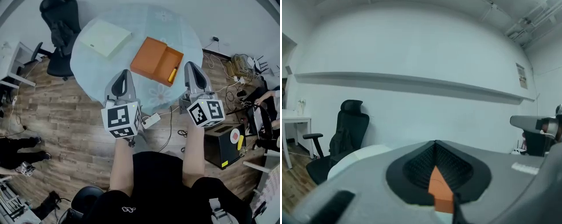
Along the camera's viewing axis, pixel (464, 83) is 941 mm out.
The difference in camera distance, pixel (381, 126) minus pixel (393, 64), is 157 mm.
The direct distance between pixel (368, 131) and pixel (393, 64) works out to 861 mm.
